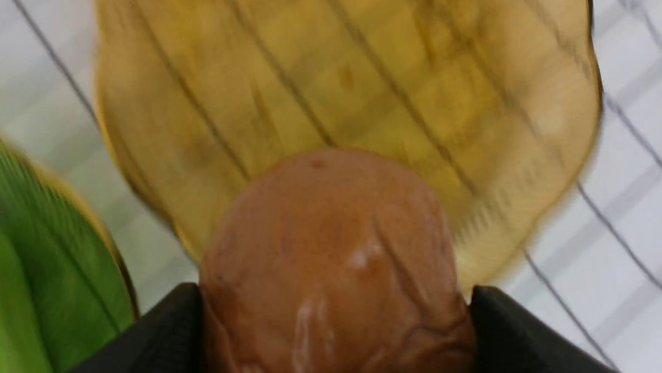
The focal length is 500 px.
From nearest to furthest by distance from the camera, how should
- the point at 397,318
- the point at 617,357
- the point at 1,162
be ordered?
the point at 397,318 → the point at 1,162 → the point at 617,357

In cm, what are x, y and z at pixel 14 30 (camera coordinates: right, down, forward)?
(-17.0, -8.4, 27.0)

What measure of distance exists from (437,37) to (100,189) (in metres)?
0.201

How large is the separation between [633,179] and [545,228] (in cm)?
5.8

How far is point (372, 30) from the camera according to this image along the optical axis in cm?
28.1

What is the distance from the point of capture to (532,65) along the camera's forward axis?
0.900 feet

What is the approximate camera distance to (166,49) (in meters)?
0.265

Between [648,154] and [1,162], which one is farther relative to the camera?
[648,154]

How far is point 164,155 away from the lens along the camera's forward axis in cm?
24.3

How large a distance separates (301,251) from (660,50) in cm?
29.3

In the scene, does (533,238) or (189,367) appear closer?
(189,367)

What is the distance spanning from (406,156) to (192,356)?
0.192 metres

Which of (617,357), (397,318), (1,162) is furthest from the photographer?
(617,357)

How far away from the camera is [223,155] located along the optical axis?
0.265 meters

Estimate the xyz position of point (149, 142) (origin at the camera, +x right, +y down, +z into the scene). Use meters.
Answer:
(-0.087, -0.021, 0.240)

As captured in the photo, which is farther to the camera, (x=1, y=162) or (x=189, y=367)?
(x=1, y=162)

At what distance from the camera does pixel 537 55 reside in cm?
27.3

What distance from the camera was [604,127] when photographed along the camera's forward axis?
283mm

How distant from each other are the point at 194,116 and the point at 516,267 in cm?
18.8

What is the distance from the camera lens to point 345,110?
275 millimetres

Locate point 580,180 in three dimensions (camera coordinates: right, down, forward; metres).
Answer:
(0.136, -0.003, 0.276)

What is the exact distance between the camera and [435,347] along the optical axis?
0.303 feet

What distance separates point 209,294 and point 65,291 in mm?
187
